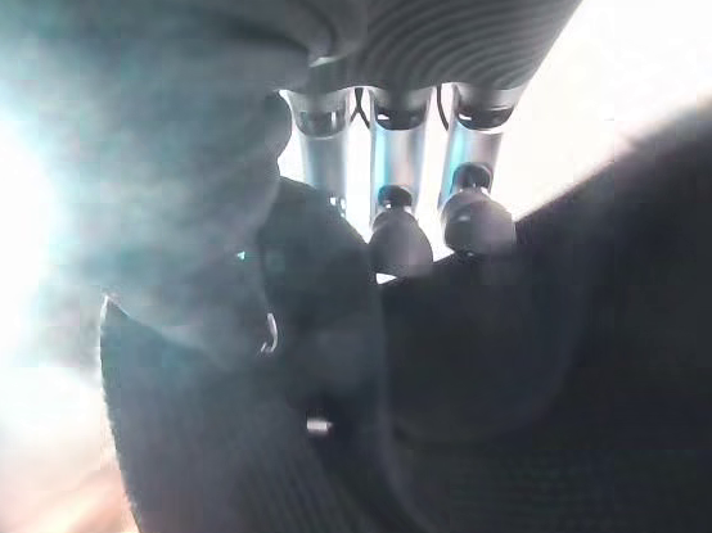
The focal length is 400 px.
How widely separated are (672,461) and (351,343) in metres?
0.081

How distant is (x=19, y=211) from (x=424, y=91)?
0.082m

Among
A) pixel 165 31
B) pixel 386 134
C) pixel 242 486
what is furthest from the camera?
pixel 386 134

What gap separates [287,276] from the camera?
0.323ft

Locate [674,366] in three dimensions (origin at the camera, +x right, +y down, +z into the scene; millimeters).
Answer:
(87, 28, 111)

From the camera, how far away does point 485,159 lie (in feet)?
0.384

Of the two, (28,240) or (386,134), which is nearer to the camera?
(28,240)

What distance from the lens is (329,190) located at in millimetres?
119

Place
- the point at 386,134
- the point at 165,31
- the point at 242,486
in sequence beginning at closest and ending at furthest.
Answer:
the point at 165,31, the point at 242,486, the point at 386,134

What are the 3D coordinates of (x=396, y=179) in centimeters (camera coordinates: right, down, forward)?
(1.2, -2.7, 12.4)

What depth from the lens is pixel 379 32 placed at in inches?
3.23

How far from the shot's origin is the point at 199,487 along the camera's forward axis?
0.078m

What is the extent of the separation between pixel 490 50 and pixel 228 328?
0.081 m

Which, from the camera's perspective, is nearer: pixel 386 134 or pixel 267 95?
pixel 267 95

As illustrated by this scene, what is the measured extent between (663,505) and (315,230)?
0.101 meters

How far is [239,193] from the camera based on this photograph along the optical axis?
70 mm

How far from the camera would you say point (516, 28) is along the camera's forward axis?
0.079m

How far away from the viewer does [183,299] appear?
82mm

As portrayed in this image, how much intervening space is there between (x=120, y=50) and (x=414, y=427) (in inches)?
4.08

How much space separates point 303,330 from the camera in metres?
0.100

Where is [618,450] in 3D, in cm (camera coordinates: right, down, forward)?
(6.6, 4.6, 10.0)

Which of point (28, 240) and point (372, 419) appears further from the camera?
point (372, 419)
